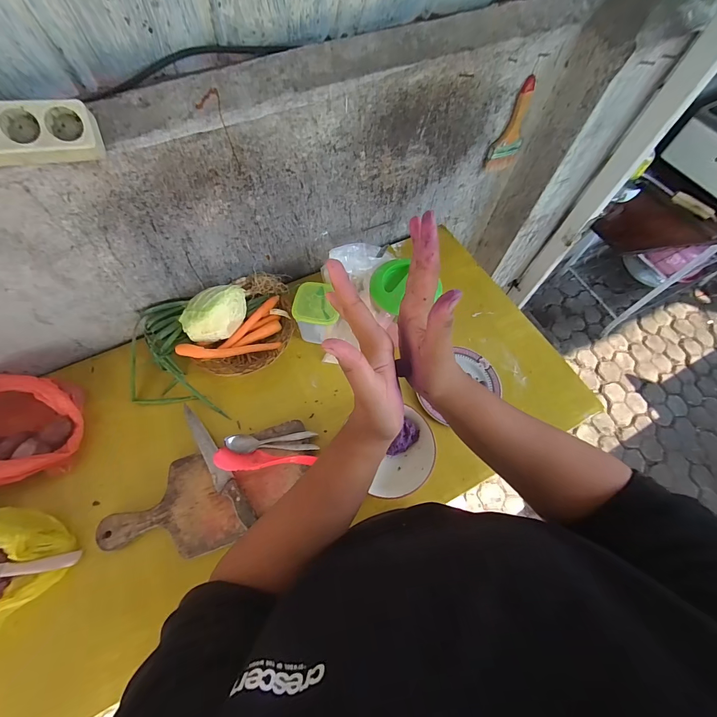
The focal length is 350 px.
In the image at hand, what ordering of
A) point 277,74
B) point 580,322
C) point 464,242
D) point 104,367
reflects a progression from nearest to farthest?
point 277,74
point 104,367
point 464,242
point 580,322

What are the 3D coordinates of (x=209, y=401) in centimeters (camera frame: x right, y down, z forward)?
(-30.3, 8.8, 70.4)

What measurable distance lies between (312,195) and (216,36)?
0.269 metres

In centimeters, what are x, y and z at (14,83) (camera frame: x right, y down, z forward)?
(-45.7, -36.5, 46.1)

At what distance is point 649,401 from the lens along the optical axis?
66.71 inches

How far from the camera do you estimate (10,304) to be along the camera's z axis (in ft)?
1.919

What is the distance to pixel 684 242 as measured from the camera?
1.021m

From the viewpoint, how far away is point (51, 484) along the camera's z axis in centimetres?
61.6

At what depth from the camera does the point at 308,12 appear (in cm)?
52.9

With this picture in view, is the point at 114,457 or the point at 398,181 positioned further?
the point at 398,181

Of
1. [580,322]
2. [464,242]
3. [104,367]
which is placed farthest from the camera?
[580,322]

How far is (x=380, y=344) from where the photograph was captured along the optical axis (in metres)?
0.281

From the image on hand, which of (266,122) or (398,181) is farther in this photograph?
(398,181)

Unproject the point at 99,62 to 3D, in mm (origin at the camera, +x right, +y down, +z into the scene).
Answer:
(-366, -419, 491)

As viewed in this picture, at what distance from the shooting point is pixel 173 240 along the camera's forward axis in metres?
0.638

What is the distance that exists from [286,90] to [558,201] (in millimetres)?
862

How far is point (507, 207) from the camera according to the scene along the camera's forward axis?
1055 millimetres

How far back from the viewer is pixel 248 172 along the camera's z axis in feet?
1.970

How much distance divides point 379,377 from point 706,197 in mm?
1495

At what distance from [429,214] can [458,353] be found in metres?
0.531

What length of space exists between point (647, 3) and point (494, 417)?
897 millimetres

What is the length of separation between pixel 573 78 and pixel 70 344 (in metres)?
1.198

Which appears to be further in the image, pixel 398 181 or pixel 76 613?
pixel 398 181
